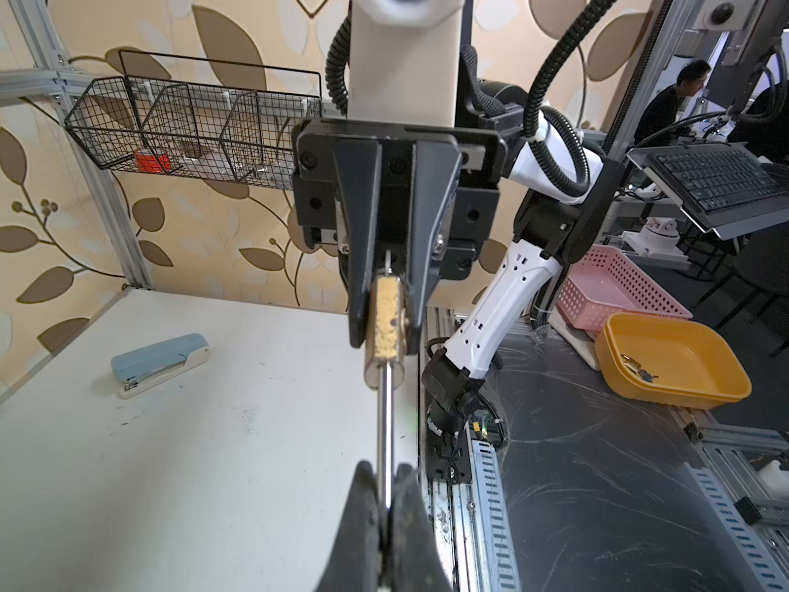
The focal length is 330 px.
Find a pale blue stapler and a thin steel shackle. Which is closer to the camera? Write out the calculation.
Pale blue stapler: pixel (160, 361), depth ≈ 58.8 cm
Thin steel shackle: pixel (385, 410), depth ≈ 8.8 cm
Comparison: 8.8 < 58.8
Closer: thin steel shackle
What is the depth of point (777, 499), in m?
0.534
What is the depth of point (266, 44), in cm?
56.8
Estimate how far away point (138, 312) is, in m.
0.744
